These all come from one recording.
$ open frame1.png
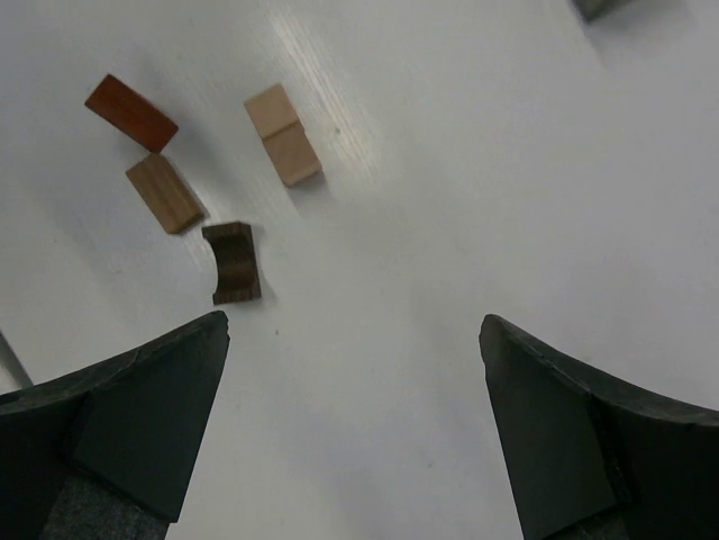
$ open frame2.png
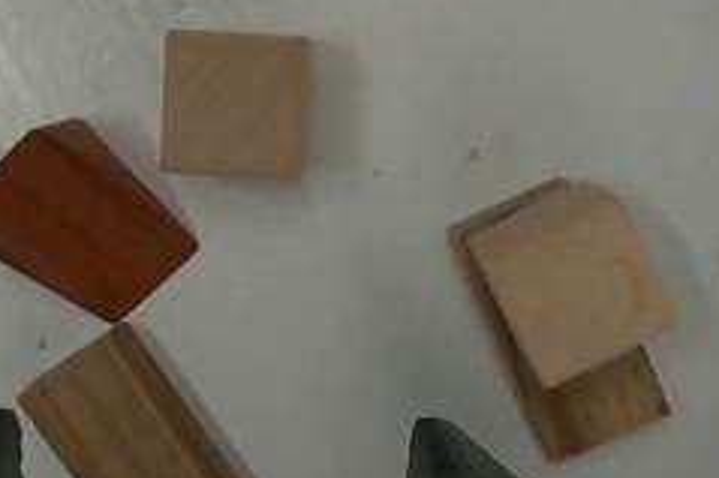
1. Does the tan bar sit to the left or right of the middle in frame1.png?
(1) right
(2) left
(2)
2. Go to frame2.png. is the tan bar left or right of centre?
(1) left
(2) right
(1)
